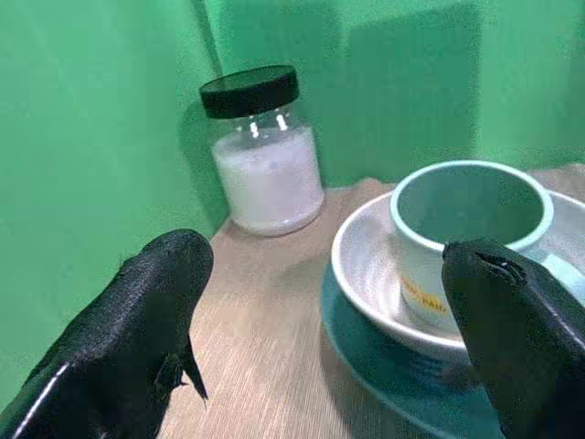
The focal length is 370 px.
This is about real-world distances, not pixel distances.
Please give distance of the point at (450, 213) from the point at (325, 357). Roughly is fine. Spell it out.
one hundred twenty-seven millimetres
For this image, determine the depth of the point at (325, 48). Roughly is fine. Spell it out.
three hundred seventy-three millimetres
Quick one: depth of the point at (55, 212)? Roughly is fine. Spell it out.
two hundred forty-eight millimetres
What's the straight distance from the point at (534, 114) over to the point at (55, 212)? Roughly is fine. Spell it out.
four hundred thirty-one millimetres
How far off is the point at (446, 106) from whoever took this picture? Roughly is fine. Spell it out.
three hundred eighty-one millimetres
